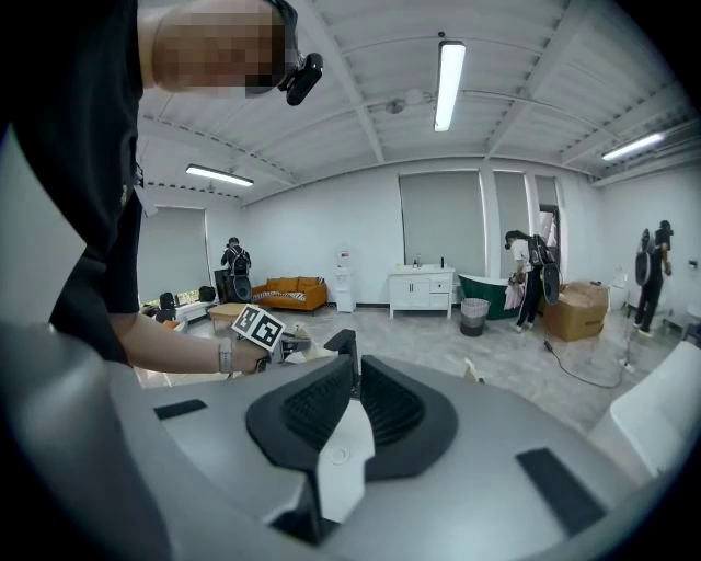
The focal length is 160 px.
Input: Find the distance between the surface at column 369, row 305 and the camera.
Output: Roughly 331 centimetres.
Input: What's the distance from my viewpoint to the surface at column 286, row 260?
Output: 374 centimetres or so.
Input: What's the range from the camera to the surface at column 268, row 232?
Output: Estimated at 378 centimetres.
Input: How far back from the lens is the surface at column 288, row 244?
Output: Somewhere near 365 centimetres.
